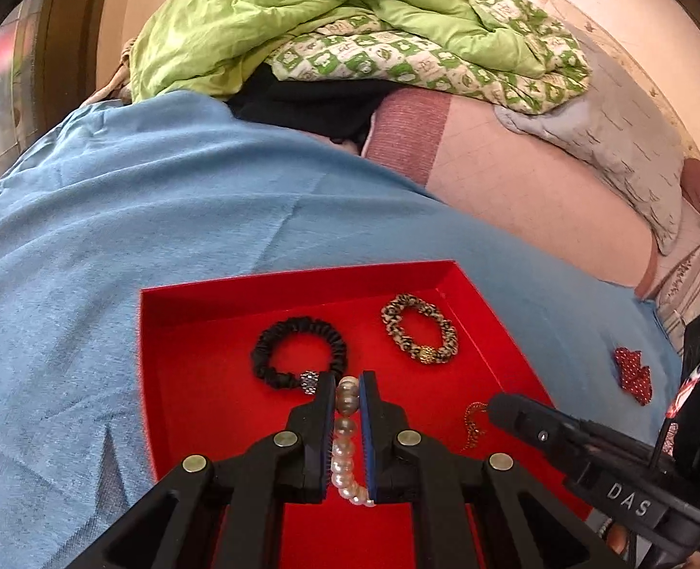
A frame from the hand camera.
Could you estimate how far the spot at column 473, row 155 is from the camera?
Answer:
0.413 m
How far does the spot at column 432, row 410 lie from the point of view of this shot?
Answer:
0.175 m
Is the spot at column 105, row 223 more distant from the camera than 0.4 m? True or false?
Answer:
false
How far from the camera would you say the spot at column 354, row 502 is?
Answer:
0.115 m
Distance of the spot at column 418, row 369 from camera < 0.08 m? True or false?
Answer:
false
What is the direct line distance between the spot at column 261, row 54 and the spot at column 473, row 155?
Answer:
0.386 m
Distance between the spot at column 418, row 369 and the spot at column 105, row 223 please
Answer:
0.275 m
